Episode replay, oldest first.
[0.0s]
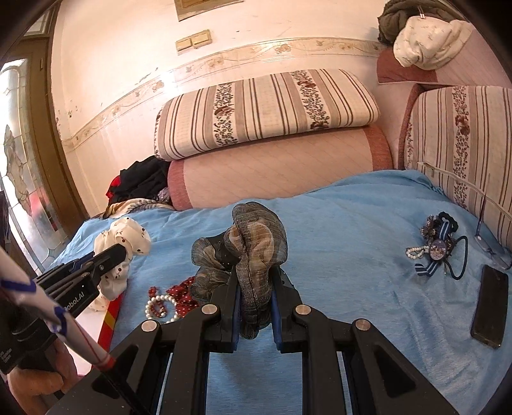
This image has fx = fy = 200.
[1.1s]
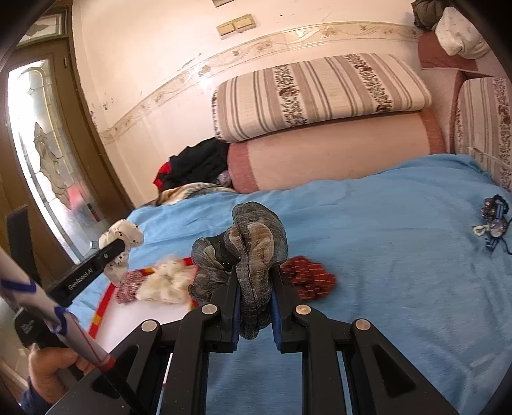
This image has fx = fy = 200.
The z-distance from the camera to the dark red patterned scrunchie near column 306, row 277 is 25.7 cm.
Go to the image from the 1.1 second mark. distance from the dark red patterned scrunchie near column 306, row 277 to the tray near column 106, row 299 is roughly 44.9 cm
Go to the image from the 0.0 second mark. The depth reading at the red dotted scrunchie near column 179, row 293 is 27.8 cm.
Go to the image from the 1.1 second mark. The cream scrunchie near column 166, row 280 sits 33.8 cm from the camera.
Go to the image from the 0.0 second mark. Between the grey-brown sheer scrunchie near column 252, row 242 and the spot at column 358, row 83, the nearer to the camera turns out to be the grey-brown sheer scrunchie near column 252, row 242.
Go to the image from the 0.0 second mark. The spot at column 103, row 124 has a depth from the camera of 78.8 cm.
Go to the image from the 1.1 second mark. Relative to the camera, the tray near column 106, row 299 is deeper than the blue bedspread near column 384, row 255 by 8.2 cm.
